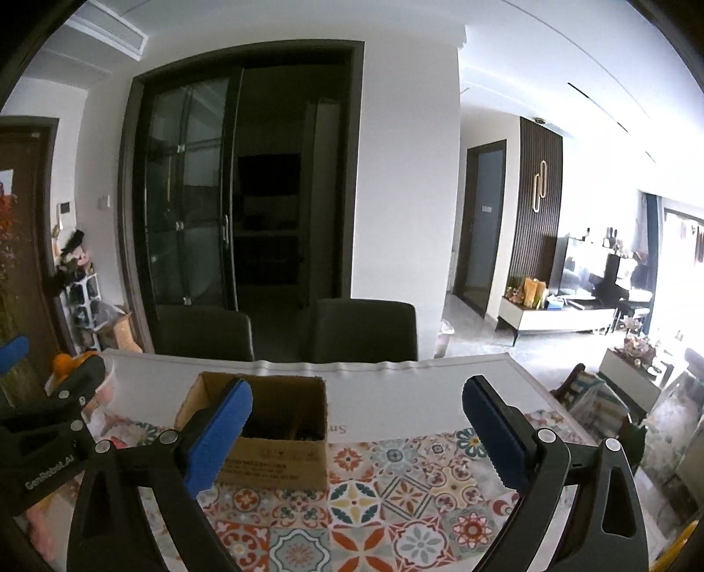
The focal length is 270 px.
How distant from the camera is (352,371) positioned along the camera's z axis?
738mm

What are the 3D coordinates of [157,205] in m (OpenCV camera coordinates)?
(-1.298, -0.637, 1.340)

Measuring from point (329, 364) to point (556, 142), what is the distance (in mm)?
3272

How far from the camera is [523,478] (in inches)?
2.38

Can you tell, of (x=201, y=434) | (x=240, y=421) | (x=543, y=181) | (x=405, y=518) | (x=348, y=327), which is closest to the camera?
(x=201, y=434)

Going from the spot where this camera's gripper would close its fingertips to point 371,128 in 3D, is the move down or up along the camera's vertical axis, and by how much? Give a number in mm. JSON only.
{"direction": "up", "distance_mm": 984}

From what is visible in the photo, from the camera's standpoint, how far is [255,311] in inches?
106.31

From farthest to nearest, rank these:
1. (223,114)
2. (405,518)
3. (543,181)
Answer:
1. (543,181)
2. (223,114)
3. (405,518)

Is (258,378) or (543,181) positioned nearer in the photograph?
(258,378)

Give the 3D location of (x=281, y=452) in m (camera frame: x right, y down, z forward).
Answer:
(-0.104, 0.206, 0.325)

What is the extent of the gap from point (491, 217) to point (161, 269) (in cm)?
342.2

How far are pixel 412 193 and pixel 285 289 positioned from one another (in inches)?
90.20

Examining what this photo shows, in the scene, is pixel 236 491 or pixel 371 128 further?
pixel 371 128

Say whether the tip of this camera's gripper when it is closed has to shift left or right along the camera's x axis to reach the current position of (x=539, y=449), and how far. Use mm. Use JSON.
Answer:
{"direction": "right", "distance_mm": 58}

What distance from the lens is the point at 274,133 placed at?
4.779 feet

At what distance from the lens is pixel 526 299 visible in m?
2.320

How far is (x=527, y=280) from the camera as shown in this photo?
229.6cm

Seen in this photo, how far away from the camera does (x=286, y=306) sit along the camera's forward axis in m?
2.892

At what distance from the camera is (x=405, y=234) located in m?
1.496

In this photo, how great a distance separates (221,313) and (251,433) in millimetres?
441

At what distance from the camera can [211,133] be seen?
4.052ft

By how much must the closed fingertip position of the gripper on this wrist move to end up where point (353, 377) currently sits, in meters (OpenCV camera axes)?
(-0.008, 0.164, 0.581)

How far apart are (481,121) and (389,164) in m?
2.200

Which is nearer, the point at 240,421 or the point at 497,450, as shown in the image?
the point at 497,450

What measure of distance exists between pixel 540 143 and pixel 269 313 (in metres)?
3.434

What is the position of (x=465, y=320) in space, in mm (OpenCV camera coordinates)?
(1265, 202, 2968)

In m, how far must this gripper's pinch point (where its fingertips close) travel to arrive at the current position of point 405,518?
0.382
